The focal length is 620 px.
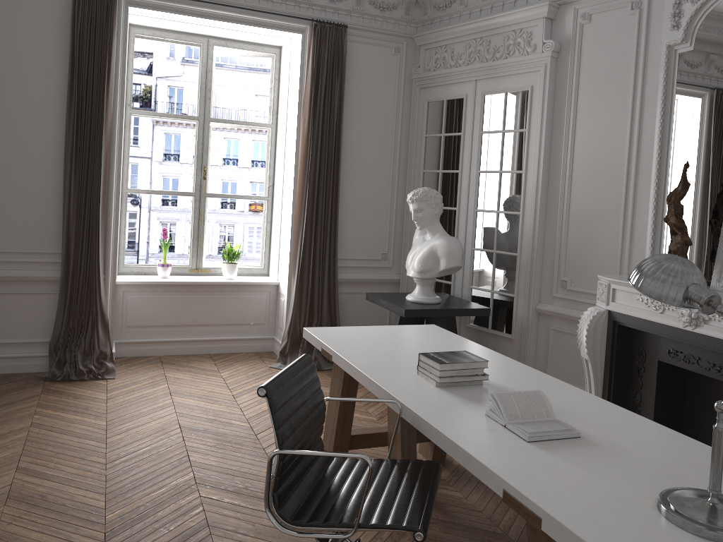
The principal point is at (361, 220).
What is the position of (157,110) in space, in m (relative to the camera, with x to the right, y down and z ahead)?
(-2.81, -1.52, 8.60)

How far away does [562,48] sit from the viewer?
4.80m

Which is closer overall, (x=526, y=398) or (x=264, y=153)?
(x=526, y=398)

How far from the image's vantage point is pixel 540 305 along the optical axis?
4.87 metres

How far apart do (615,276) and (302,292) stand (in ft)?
8.98

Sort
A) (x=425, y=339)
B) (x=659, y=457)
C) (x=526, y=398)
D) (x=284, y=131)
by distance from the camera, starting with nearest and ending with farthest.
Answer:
(x=659, y=457) → (x=526, y=398) → (x=425, y=339) → (x=284, y=131)

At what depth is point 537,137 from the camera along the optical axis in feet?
16.0

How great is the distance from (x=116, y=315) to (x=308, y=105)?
254 cm

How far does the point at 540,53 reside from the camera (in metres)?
4.84

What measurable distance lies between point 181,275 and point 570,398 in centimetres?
429

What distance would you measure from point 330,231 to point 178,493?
3000 mm

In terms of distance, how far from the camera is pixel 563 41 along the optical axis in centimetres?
480

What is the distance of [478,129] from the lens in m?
5.38

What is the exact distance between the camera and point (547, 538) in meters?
1.78

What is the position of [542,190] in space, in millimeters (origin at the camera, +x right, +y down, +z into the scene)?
(1403, -228, 4834)

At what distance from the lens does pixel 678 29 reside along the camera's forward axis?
158 inches

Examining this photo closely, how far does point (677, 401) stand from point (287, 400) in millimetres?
2801

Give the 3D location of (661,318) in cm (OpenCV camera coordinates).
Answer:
(172, 56, 358)

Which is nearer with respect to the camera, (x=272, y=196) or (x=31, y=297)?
(x=31, y=297)

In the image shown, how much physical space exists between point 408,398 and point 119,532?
4.77 feet

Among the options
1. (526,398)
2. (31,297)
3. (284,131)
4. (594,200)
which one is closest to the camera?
(526,398)

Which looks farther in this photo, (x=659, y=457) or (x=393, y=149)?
(x=393, y=149)

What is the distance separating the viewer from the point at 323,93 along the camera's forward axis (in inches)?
223
